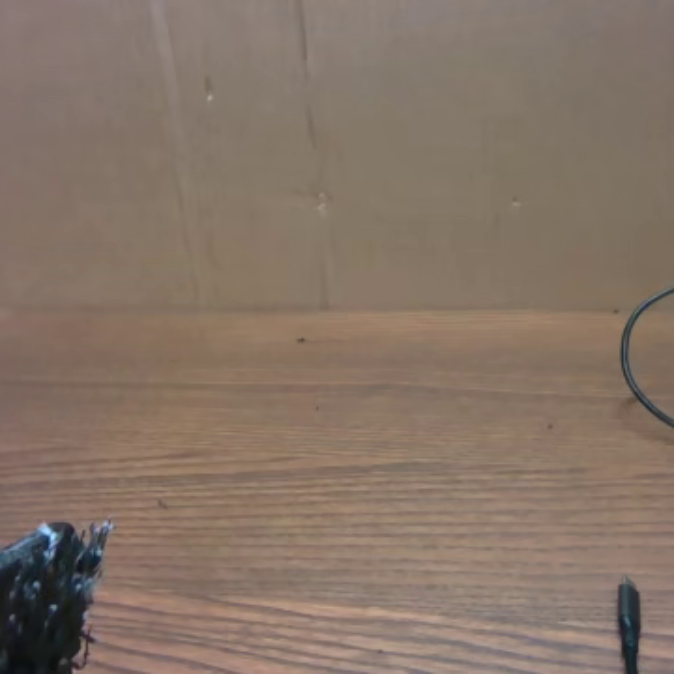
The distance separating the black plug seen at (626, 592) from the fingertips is 25.8 centimetres.
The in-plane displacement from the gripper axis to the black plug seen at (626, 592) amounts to 11.2 centimetres to the right and 17.5 centimetres down.
